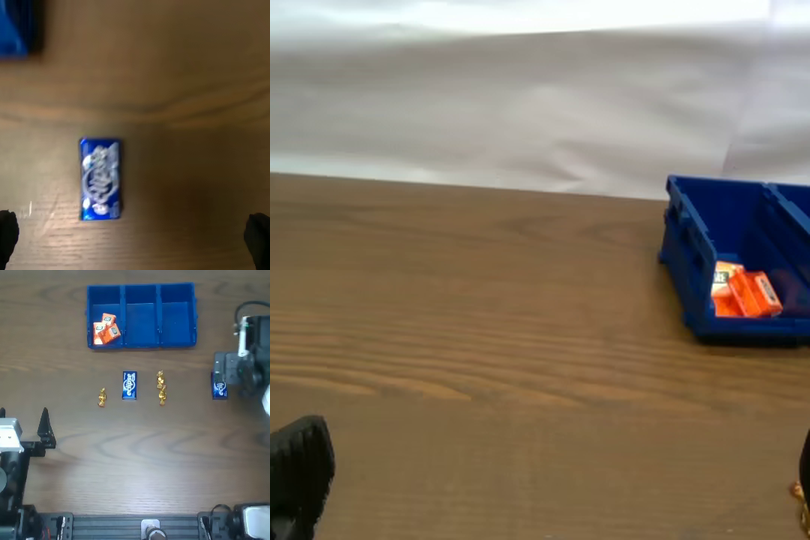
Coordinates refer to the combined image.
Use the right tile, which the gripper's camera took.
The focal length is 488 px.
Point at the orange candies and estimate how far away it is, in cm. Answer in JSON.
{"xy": [744, 293], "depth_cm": 39.2}
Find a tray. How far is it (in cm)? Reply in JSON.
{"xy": [689, 256], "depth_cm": 40.5}
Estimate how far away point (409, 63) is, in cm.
54.7
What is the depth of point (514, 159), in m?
0.602
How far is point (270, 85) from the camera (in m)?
0.565
